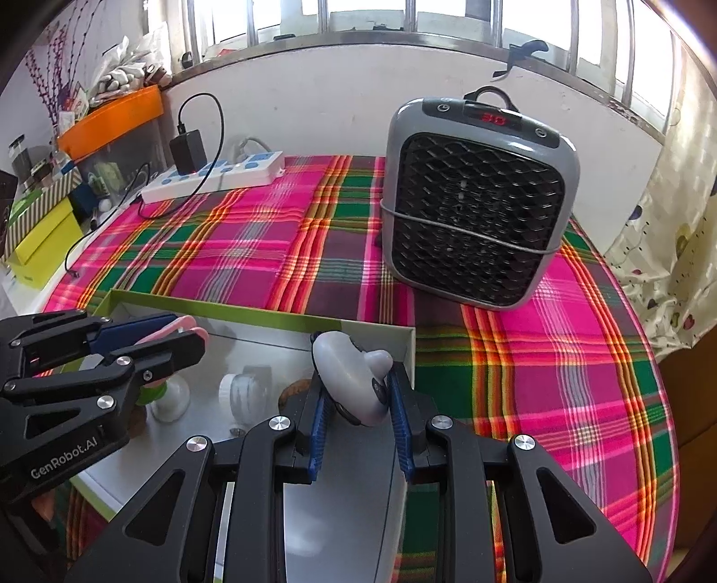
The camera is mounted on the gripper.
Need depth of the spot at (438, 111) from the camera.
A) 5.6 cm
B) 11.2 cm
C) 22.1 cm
B
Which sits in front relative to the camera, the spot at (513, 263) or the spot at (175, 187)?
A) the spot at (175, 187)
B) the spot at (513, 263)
B
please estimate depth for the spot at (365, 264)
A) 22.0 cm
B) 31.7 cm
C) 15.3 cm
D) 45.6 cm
A
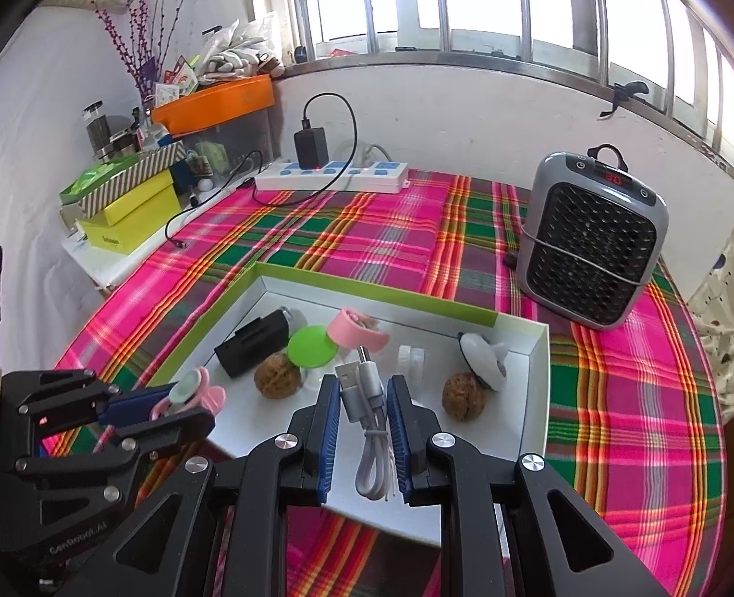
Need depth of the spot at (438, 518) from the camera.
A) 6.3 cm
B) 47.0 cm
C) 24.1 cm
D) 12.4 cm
D
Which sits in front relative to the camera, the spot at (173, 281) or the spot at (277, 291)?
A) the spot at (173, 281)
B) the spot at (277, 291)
B
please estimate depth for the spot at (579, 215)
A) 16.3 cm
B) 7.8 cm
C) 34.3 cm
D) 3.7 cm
A
